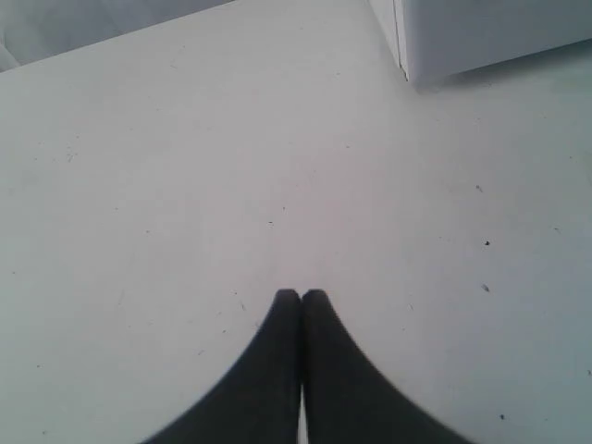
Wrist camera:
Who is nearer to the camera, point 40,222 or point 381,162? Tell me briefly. Point 381,162, it seems.
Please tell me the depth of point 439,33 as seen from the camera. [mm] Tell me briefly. Estimated at 378 mm.
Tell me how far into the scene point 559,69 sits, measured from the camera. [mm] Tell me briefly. Somewhere near 395 mm.
